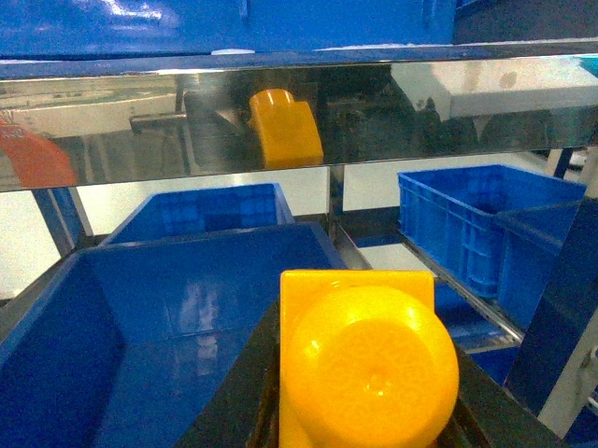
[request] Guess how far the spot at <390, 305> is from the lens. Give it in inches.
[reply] about 2.6in
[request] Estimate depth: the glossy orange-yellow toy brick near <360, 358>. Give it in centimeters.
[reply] about 6.2cm
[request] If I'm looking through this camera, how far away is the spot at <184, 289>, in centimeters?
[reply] about 58.1cm
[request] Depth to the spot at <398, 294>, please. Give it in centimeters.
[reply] about 6.8cm
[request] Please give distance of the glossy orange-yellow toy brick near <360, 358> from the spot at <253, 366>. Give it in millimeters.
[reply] about 20mm
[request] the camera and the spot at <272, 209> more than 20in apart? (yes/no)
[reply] yes
